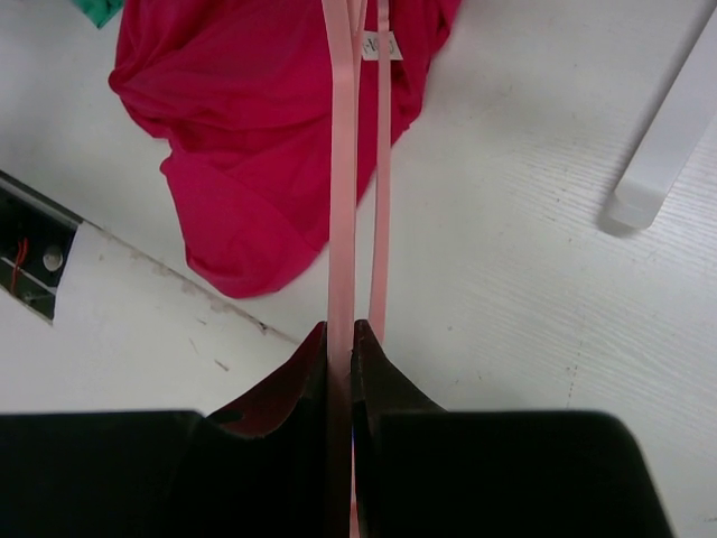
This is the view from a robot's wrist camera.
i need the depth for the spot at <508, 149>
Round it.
Depth: 13 in.
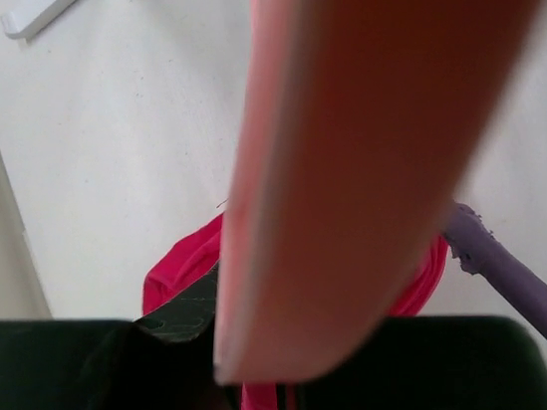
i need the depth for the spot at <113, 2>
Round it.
Depth: 18 in.
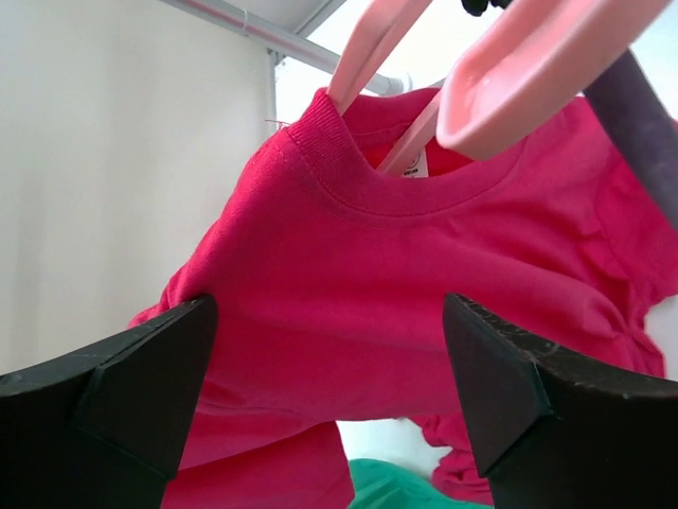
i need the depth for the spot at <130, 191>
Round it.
Depth: 26 in.
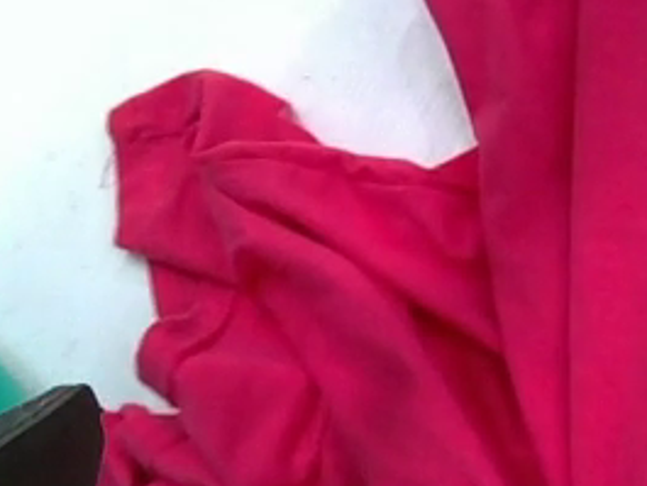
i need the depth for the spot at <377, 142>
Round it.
Depth: 15 in.
